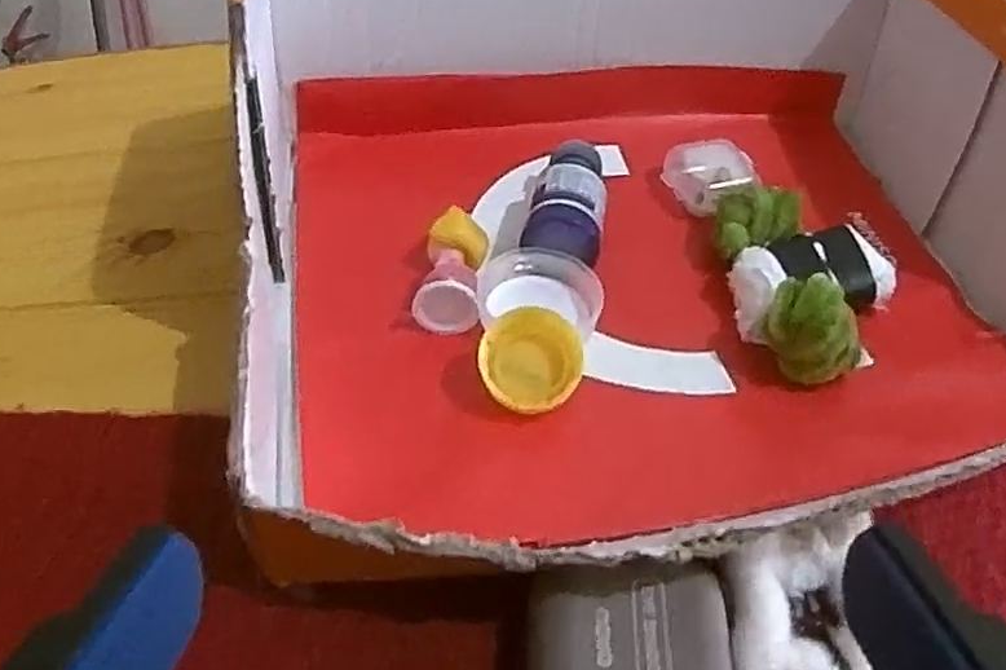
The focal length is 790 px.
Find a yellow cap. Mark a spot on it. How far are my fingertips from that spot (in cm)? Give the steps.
Where the fingertips would meet: pixel (519, 512), depth: about 13.1 cm
Yellow cap: pixel (529, 357), depth: about 23.4 cm
Forward = object depth - fingertip depth = 23.4 - 13.1 = 10.3 cm
Right of the fingertips: about 0.3 cm
Down from the fingertips: about -1.9 cm
Distance = sqrt(forward^2 + right^2 + down^2) = sqrt(10.3^2 + 0.3^2 + (-1.9)^2) = 10.5 cm
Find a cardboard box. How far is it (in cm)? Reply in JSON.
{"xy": [378, 1], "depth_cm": 29.3}
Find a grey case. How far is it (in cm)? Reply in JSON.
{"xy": [630, 661], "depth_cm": 16.8}
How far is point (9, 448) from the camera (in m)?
0.208
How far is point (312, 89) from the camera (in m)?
0.307
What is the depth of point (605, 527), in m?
0.205
